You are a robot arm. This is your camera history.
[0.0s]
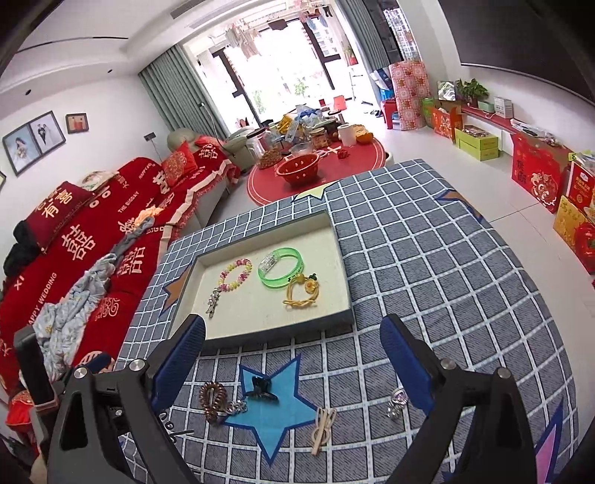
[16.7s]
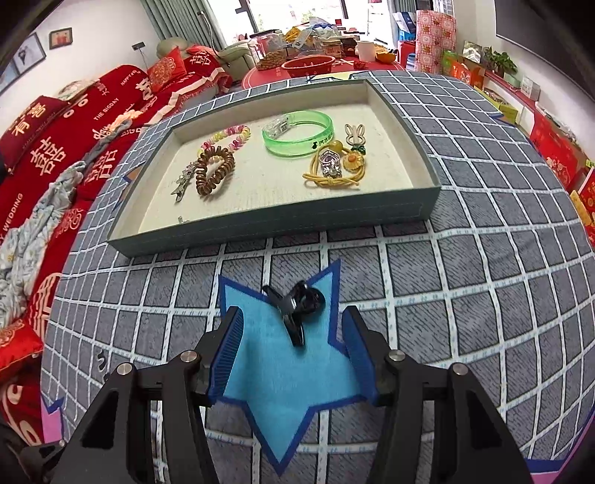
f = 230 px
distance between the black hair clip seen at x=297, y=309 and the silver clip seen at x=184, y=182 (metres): 0.19
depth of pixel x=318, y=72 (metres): 0.54
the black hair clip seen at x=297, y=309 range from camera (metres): 0.13
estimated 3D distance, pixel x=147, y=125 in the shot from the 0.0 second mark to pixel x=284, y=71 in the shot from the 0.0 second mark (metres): 2.77
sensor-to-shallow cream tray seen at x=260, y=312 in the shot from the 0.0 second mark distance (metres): 0.32
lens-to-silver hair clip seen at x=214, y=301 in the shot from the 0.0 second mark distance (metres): 0.37
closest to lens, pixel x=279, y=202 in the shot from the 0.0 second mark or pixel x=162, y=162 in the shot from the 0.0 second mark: pixel x=279, y=202 in the shot from the 0.0 second mark
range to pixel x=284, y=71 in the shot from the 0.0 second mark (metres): 3.38
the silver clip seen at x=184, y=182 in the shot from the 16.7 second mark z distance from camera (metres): 0.22
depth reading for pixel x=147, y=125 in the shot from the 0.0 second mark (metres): 2.30
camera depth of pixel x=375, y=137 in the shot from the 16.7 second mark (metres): 0.20
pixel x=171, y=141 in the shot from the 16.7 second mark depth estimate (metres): 0.27
